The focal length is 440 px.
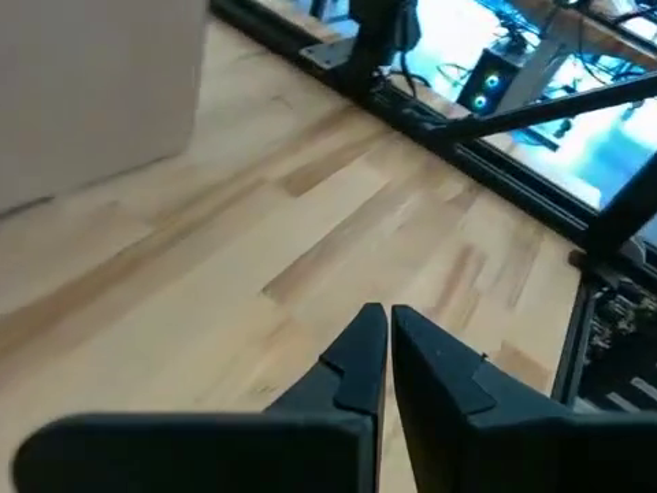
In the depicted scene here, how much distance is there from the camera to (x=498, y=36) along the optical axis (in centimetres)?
209.9

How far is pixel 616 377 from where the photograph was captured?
1.795 ft

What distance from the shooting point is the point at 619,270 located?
0.478 metres

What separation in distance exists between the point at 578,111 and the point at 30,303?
0.500 meters

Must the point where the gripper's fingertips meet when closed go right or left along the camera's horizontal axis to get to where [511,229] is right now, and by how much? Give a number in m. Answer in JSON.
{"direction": "right", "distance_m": 0.190}

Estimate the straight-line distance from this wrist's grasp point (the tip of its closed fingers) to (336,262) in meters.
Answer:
0.269

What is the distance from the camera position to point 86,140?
1.082 ft

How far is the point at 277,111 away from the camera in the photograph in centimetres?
51.2

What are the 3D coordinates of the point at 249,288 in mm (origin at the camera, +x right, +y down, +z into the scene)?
(-58, 31, 333)

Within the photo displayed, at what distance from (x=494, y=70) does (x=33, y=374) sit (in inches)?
87.96

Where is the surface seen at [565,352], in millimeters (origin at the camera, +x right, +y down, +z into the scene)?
(213, 95, 383)

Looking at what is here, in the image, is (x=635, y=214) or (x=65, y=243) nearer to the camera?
(x=65, y=243)

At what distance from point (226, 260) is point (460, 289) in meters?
0.207

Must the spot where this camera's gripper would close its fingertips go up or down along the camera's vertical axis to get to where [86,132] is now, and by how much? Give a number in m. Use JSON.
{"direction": "up", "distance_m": 0.102}

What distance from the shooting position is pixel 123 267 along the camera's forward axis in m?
0.315

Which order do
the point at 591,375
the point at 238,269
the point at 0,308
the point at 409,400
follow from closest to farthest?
the point at 409,400 < the point at 0,308 < the point at 238,269 < the point at 591,375

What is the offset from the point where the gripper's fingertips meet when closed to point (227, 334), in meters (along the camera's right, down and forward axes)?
(-0.084, 0.040, 0.194)

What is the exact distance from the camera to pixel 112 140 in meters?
0.346

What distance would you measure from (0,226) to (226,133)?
0.214m

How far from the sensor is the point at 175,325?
297 mm

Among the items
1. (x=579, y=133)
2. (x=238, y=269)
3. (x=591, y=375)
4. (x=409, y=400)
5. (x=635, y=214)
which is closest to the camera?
(x=409, y=400)

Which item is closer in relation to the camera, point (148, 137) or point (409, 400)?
point (409, 400)

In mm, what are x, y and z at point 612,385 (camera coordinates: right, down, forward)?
(373, 182, 556)

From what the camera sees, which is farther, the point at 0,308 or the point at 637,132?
the point at 637,132

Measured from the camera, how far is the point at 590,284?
1.527 feet

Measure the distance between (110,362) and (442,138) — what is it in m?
0.438

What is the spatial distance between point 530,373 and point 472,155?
0.944ft
